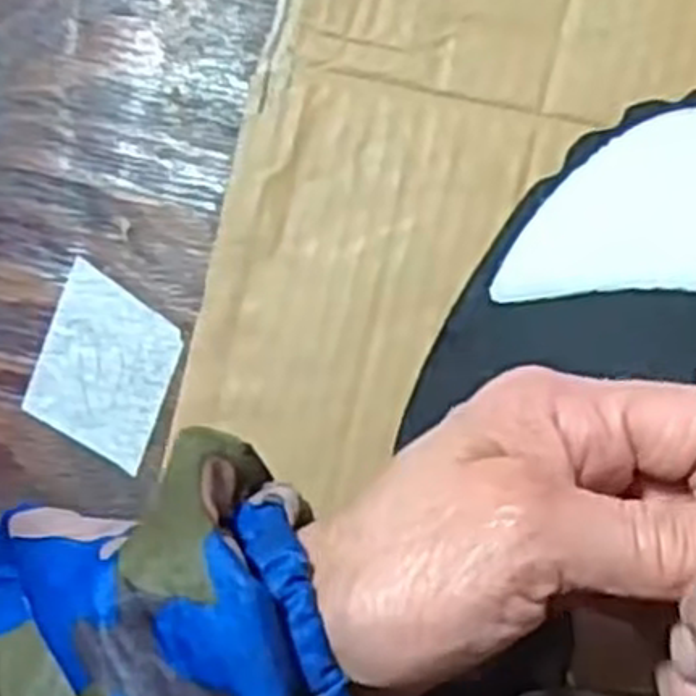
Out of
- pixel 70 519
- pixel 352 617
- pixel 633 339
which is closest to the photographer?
pixel 352 617

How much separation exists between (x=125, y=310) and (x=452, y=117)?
134 mm

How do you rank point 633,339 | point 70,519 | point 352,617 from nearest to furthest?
1. point 352,617
2. point 70,519
3. point 633,339

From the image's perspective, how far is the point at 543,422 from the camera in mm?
250

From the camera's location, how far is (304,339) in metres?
0.392

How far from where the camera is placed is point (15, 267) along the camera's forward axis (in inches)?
16.25

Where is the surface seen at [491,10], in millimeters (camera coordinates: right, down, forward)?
(49, -114, 396)

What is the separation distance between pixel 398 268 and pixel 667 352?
0.095 metres

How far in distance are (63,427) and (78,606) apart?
17.8 cm

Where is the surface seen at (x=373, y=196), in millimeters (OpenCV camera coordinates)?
(9, -52, 393)

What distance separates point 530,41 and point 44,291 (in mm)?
192

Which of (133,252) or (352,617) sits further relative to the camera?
(133,252)

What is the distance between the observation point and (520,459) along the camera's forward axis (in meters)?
0.241

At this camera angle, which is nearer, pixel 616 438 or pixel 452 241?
pixel 616 438

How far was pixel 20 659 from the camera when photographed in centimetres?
24.6

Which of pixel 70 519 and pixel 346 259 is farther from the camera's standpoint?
pixel 346 259

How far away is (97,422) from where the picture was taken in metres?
0.405

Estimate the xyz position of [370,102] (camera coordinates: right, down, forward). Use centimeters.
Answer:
(0.7, -8.4, 39.5)

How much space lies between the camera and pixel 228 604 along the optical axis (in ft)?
0.741

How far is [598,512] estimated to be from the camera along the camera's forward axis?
0.240 m

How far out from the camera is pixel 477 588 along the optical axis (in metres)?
0.231

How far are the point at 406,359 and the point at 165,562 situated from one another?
17.0cm

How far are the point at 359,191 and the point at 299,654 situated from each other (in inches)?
7.85
